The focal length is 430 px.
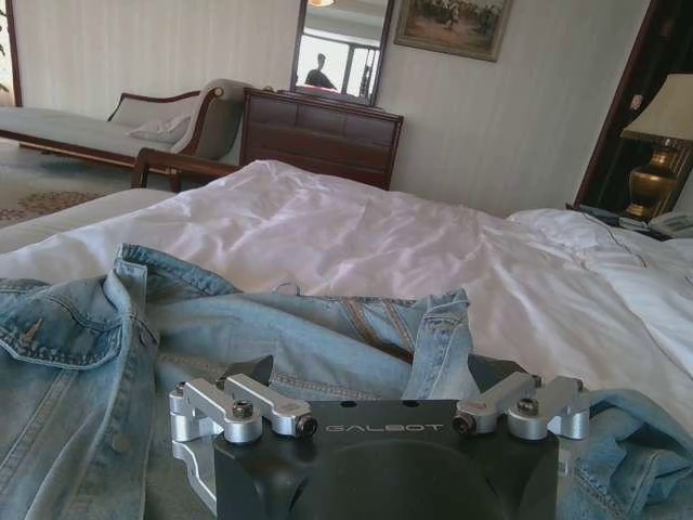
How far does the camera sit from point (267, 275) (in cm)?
75.3

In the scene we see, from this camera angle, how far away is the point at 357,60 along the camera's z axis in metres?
3.30

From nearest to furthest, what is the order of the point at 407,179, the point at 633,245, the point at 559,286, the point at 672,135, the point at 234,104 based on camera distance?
the point at 559,286 → the point at 633,245 → the point at 672,135 → the point at 234,104 → the point at 407,179

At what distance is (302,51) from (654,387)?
335.9cm

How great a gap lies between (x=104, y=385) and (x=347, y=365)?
258 mm

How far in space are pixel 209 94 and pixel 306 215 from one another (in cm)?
217.1

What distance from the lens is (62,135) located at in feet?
9.78

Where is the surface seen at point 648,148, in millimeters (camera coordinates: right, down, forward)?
(2229, -866, 3155)

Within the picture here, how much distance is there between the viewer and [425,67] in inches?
130.04

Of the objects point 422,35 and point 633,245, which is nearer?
point 633,245

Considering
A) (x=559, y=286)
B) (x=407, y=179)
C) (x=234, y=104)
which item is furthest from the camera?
(x=407, y=179)

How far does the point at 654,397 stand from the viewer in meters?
0.59

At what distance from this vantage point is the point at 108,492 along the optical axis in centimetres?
31.0

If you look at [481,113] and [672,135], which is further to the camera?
[481,113]

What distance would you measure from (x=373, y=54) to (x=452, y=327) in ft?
10.70

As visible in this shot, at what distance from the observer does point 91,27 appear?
340.0cm

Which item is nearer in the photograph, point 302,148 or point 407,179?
point 302,148

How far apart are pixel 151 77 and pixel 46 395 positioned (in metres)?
3.81

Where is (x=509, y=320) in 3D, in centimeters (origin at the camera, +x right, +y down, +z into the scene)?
(28.3, 9.7, 75.1)

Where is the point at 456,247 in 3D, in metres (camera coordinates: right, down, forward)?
(0.285, -0.047, 1.134)

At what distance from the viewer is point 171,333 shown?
1.635 ft

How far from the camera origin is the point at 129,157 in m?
2.97

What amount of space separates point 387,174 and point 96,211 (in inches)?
84.45
